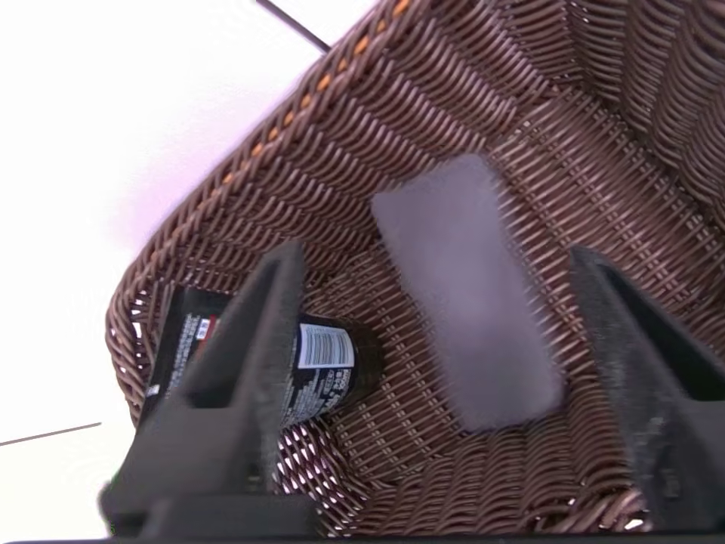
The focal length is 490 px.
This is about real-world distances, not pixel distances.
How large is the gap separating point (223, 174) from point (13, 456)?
33.5cm

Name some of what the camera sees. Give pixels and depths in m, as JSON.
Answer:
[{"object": "grey rolled cloth", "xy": [468, 294], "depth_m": 0.253}, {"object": "black squeeze tube", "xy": [322, 363], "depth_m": 0.232}]

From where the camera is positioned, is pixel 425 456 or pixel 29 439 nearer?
pixel 425 456

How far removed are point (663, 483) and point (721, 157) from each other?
13.7 cm

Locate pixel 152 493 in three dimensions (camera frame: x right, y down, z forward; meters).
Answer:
(-0.030, 0.032, 0.071)

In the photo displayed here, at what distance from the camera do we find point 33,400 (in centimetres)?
36.5

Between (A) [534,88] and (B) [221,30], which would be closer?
(B) [221,30]

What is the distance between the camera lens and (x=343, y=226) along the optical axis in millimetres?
270

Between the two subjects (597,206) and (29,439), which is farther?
(29,439)

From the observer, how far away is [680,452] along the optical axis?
78 mm

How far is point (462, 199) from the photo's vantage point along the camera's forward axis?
0.834ft

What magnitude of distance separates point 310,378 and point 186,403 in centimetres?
14.4

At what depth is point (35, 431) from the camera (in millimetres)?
412

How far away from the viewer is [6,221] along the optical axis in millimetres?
200

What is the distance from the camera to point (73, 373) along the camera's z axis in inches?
13.90

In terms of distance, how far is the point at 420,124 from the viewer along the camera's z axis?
0.744 feet

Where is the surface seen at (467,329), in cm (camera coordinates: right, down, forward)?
(5.5, 3.0, 25.3)

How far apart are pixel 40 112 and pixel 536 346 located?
0.725ft
